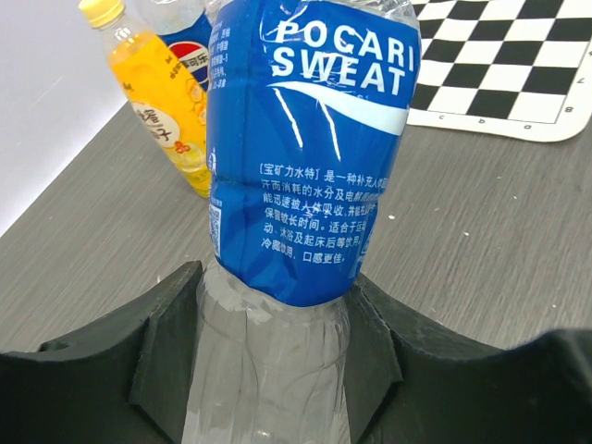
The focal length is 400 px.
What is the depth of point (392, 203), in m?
0.360
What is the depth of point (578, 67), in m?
0.364
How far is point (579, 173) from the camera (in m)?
0.310
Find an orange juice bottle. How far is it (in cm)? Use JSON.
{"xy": [165, 92], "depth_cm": 34.9}
